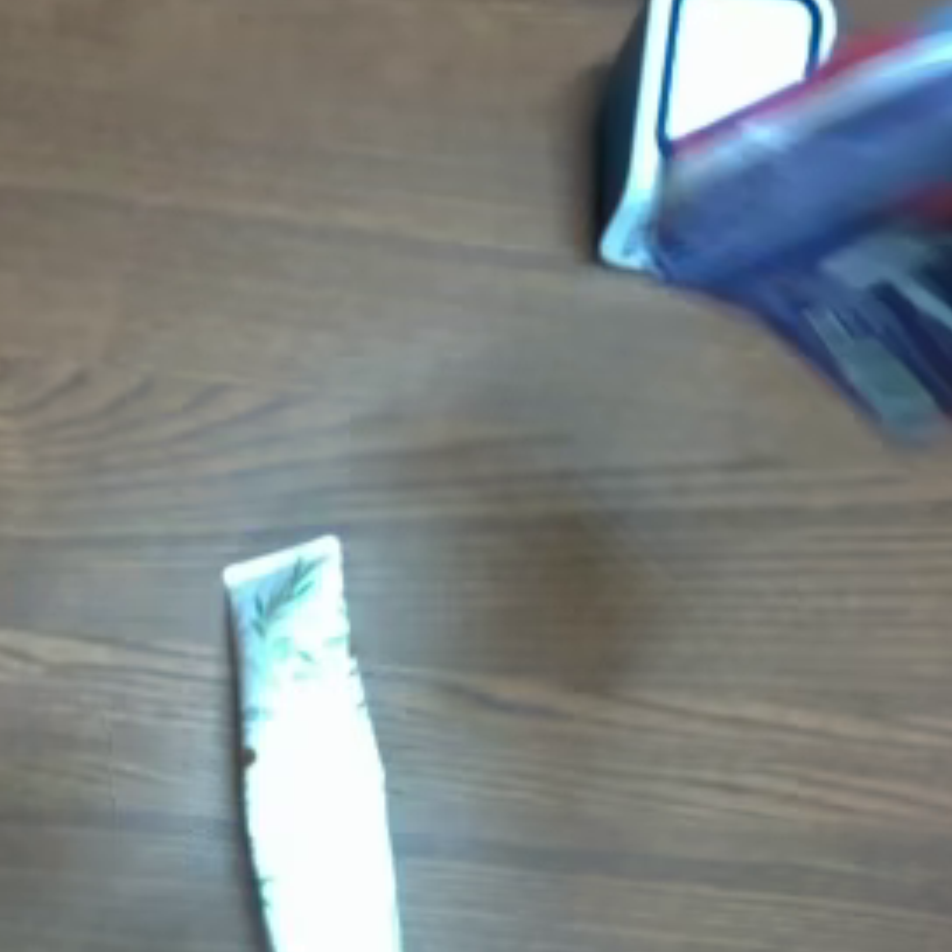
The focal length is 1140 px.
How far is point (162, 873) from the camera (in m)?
0.477
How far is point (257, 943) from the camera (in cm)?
47.6
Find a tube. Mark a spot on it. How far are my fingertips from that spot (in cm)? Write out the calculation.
Where the fingertips would meet: at (345, 945), depth: about 9.5 cm
Tube: at (316, 799), depth: about 44.4 cm
Forward = object depth - fingertip depth = 44.4 - 9.5 = 34.9 cm
Right of the fingertips: about -1.5 cm
Down from the fingertips: about 6.7 cm
Straight-line distance = sqrt(forward^2 + right^2 + down^2) = sqrt(34.9^2 + (-1.5)^2 + 6.7^2) = 35.6 cm
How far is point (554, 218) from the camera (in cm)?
57.1
